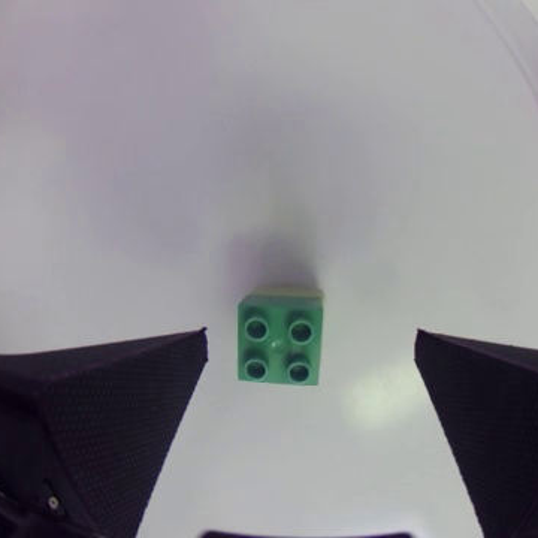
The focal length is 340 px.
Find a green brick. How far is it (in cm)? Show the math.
Pixel: (280, 311)
Edges: (238, 336), (320, 336)
Apparent size = 320 - 238 = 82 px
Physical size: about 3.0 cm
Distance from the camera = focal length * physical size / apparent size = 340 * 3.0 / 82 = 12.4 cm
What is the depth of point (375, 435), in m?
0.172
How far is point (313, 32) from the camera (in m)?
0.154
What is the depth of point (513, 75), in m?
0.157
